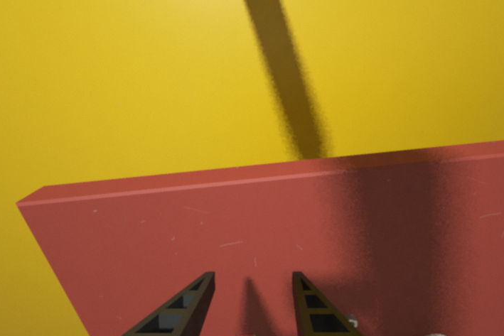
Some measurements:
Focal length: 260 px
What's the fingertip-to-target distance if the target is the nut? Report lengths in cm. 15.0 cm.
How do I get my jaws over to the point at [239, 293]? Need all three directions. Report lengths in cm. Left by 1.8 cm / down by 5.4 cm / forward by 7.7 cm.
Current distance from fingertips to the point at [177, 222]? Report lengths in cm. 8.1 cm.
